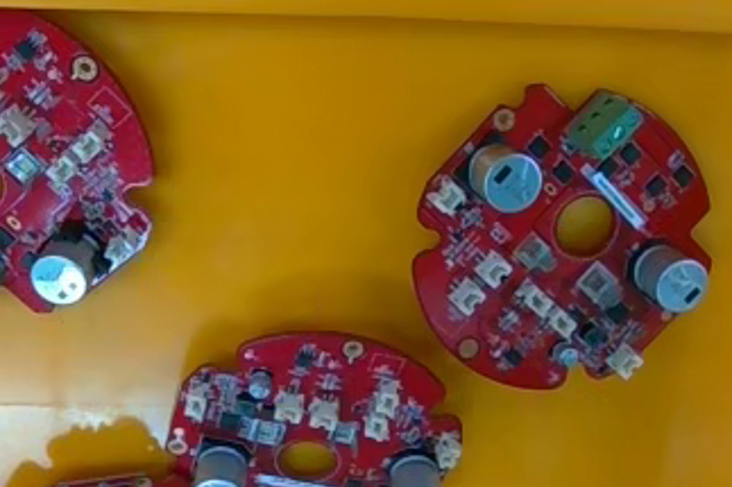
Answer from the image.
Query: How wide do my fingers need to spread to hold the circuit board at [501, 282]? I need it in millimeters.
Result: My estimate is 90 millimeters.
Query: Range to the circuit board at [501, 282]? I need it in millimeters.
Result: About 259 millimeters.
